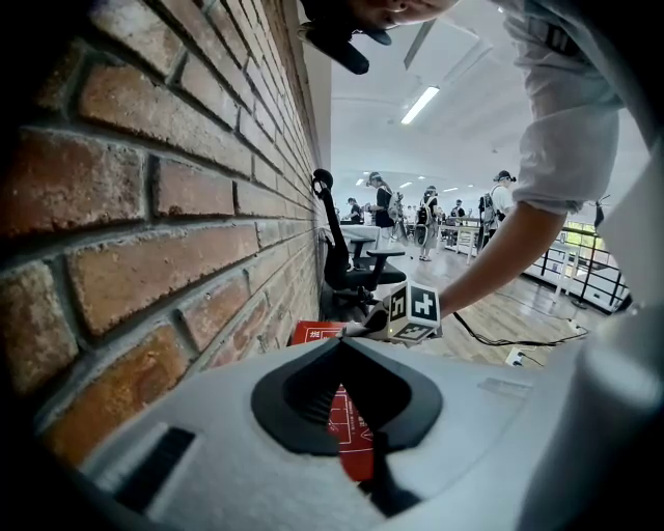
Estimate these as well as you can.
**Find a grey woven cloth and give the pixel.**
I can't spot any grey woven cloth.

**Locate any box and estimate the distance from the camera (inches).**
<314, 334>, 14.9 inches

